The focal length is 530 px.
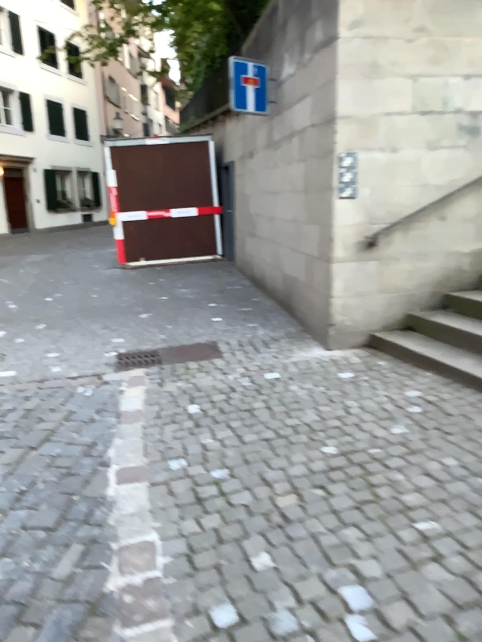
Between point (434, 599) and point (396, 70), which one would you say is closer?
point (434, 599)

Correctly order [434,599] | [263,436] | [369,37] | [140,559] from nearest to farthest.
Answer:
[434,599]
[140,559]
[263,436]
[369,37]

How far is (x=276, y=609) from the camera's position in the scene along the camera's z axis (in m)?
1.75

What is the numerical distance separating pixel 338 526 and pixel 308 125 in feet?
11.8

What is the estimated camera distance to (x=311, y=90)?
15.3ft

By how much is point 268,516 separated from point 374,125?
10.6 feet

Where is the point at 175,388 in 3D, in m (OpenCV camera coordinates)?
(-0.48, 0.55, 3.92)

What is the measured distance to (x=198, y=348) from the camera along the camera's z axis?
16.2 ft

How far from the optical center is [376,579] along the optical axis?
5.99ft

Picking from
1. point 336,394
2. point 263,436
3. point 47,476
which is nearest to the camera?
point 47,476

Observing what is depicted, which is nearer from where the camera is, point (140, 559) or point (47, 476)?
point (140, 559)

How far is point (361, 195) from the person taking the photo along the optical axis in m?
4.34

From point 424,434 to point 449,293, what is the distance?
6.64ft

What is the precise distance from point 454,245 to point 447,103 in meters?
1.16

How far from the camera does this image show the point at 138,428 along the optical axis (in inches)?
129

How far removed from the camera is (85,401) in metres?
3.79

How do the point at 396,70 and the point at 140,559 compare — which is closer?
the point at 140,559

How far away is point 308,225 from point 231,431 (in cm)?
231

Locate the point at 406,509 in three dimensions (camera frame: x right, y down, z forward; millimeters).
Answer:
(702, 823, 2230)

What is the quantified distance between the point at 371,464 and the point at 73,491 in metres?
1.47

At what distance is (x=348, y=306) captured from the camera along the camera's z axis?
14.8ft

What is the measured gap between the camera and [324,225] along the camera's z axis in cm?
442

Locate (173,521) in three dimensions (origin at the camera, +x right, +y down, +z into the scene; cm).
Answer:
(-29, 90, 229)
